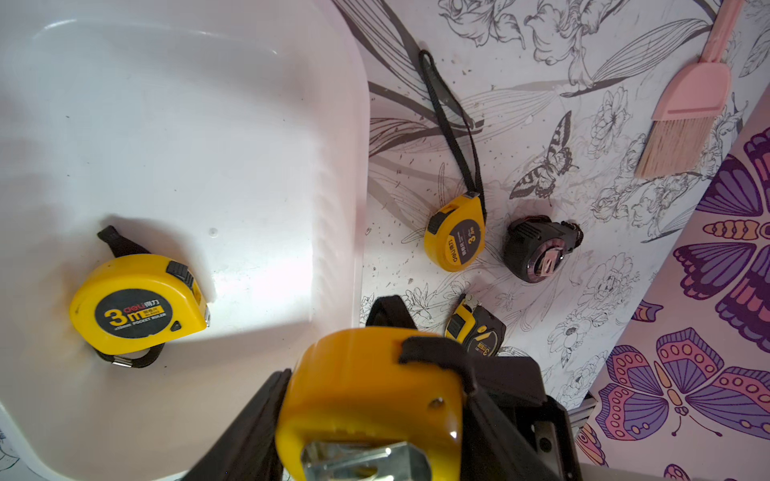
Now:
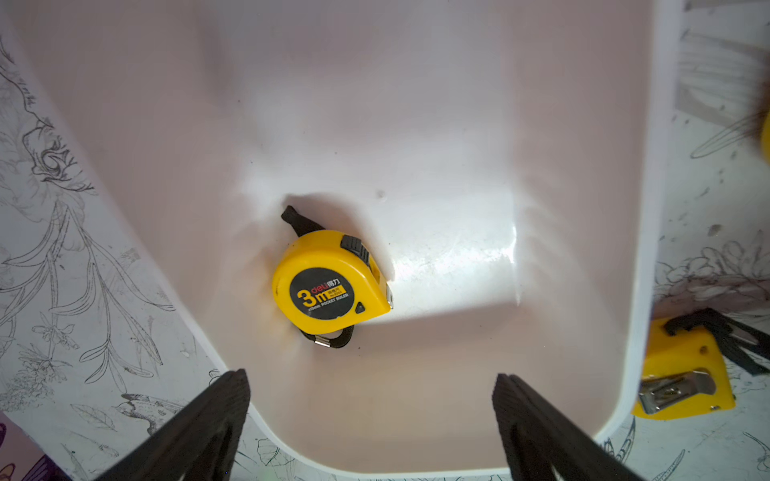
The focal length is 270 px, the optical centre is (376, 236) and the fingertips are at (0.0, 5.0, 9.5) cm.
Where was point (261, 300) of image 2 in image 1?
[52, 318]
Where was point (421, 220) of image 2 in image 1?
[246, 256]
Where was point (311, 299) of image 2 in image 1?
[122, 318]
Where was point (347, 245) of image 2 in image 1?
[173, 271]
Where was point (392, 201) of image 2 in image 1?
[222, 238]
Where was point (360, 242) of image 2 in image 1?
[186, 268]
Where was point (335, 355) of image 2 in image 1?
[134, 375]
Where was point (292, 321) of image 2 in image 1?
[89, 341]
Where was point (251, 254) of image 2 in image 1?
[47, 268]
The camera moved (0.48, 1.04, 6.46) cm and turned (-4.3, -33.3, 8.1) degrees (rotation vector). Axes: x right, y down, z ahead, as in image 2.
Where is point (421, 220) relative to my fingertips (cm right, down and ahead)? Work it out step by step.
Same point in image 1: (246, 256)
Lens distortion: small, but non-square pixels can throw off triangulation
Estimated depth ≈ 14.9 cm
Right of the camera = (x - centre x) × depth / focal length = (421 - 376) × 14.9 / 270 = 2.5 cm
Down from the camera = (y - centre y) × depth / focal length = (220 - 236) × 14.9 / 270 = -0.9 cm
Offset = (right, down, depth) - fingertips = (2.5, -0.9, 14.9) - (0.0, 5.0, 9.5) = (2.5, -5.9, 5.4) cm
Between the fingers? no
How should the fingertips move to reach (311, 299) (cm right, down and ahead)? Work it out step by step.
Same point in image 1: (122, 318)
Lens distortion: small
Corrected for the turn = (122, 318) rotated by (4.3, 33.3, -8.1) degrees = (338, 294)
Shift in x = 338 - 311 = 27 px
Pixels from centre = 338 - 376 = -38 px
Depth = (focal length × move right - pixels from centre × move ahead) / shift = (270 × 0.48 - (-38) × 6.46) / 27 = (129.6 - (-245.48)) / 27 = 375.08 / 27 = 13.9 cm
Right of the camera ≈ -3.3 cm
Down from the camera ≈ 3.0 cm
Offset = (right, down, depth) - fingertips = (-3.3, 3.0, 13.9) - (0.0, 5.0, 9.5) = (-3.3, -2.0, 4.4) cm
Between the fingers? no
